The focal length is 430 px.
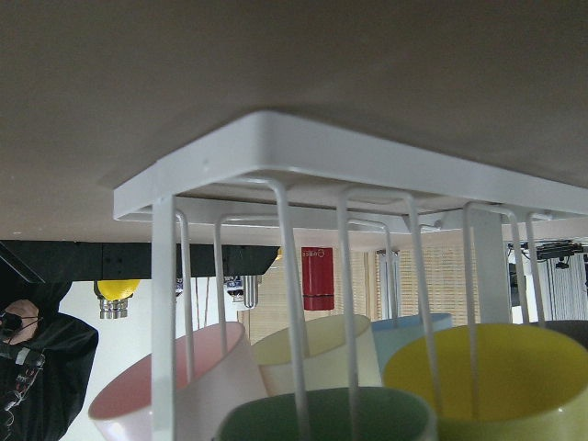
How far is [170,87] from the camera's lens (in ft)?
0.300

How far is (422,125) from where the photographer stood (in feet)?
0.392

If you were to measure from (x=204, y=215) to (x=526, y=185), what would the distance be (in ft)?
0.513

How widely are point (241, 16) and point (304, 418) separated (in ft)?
0.388

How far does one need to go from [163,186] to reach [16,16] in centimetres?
8.4

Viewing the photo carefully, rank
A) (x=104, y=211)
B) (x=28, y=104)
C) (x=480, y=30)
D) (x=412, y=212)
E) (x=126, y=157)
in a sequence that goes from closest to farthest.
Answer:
(x=480, y=30) → (x=28, y=104) → (x=126, y=157) → (x=412, y=212) → (x=104, y=211)

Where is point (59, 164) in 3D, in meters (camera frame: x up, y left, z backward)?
(0.021, 0.085, -0.153)

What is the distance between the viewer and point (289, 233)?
0.136 m

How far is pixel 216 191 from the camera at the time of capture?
214mm

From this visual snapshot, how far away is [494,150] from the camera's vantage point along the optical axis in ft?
0.483

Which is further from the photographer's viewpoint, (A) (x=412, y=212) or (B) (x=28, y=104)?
(A) (x=412, y=212)

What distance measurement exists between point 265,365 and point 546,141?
0.158 metres

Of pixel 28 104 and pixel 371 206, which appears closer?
pixel 28 104

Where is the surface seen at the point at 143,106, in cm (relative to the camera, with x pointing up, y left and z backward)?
(2.8, 3.6, -10.1)

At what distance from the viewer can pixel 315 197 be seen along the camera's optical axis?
239 mm

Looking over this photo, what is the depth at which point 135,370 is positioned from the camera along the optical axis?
21.7 centimetres

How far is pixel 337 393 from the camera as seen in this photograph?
159mm

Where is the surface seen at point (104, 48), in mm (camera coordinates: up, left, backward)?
(31, 33, -75)

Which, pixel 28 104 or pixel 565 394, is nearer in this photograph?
pixel 28 104

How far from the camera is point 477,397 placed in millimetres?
182

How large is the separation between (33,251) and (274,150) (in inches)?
18.32

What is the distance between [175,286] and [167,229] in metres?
0.020

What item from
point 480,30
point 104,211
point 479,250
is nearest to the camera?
point 480,30
